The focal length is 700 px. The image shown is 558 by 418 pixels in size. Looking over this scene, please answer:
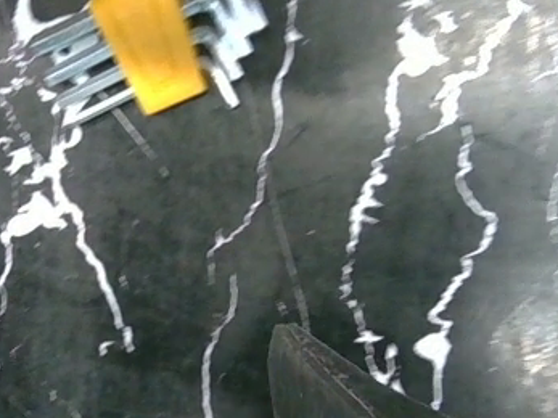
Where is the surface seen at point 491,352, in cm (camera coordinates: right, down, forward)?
(4.8, 3.4, 17.5)

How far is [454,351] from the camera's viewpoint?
17.7 cm

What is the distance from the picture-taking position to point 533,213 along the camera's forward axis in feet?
0.56

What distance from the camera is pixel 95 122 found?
0.618 feet

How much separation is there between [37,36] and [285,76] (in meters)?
0.07

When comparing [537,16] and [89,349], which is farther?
[89,349]

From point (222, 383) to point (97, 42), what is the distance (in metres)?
0.10

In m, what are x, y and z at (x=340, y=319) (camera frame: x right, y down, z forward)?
(0.014, 0.028, 0.181)

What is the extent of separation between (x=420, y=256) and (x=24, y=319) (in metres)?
0.11

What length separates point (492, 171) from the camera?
0.17 meters

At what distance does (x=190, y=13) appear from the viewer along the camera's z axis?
17.5 cm

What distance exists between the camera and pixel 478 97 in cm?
17.0

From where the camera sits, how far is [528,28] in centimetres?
16.7

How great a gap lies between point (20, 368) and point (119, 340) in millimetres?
36

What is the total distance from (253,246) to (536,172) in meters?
0.07

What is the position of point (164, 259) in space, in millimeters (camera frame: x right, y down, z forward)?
(-32, 14, 189)

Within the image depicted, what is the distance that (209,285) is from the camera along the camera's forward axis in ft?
0.61

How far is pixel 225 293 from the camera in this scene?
186mm

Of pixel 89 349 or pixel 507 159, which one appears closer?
pixel 507 159
